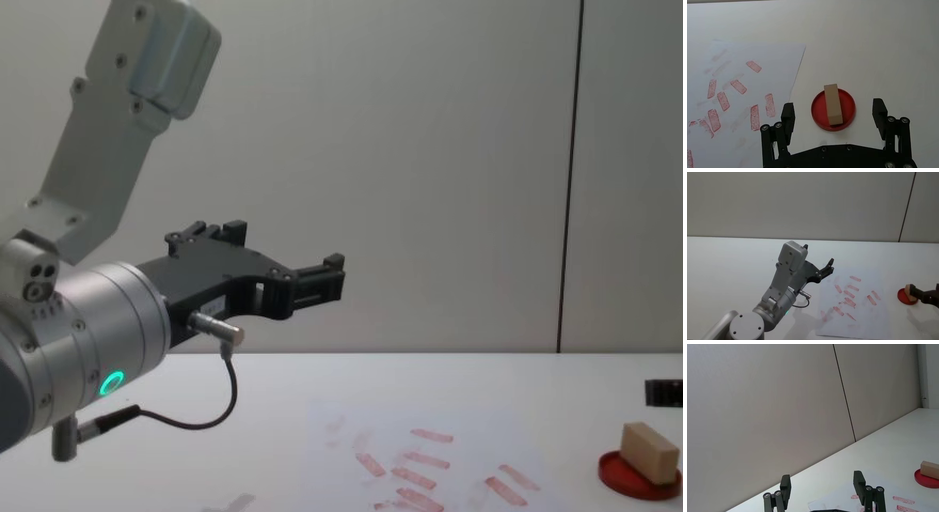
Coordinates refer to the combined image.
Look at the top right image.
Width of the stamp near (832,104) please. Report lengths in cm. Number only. 1.7
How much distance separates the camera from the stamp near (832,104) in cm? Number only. 23.8
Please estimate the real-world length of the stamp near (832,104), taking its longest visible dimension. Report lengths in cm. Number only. 5.3
